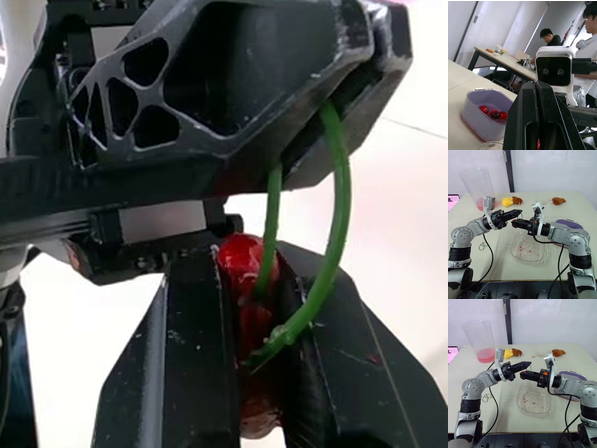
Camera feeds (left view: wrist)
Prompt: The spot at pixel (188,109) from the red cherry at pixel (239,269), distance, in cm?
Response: 2.3cm

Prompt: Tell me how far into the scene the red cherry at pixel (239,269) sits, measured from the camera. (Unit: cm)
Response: 7.6cm

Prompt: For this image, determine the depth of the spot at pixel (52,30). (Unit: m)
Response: 0.122m

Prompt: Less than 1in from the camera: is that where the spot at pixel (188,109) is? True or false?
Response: False

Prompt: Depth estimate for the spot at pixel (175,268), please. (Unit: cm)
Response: 7.5cm

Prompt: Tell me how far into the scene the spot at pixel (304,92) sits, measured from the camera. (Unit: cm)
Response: 6.2cm

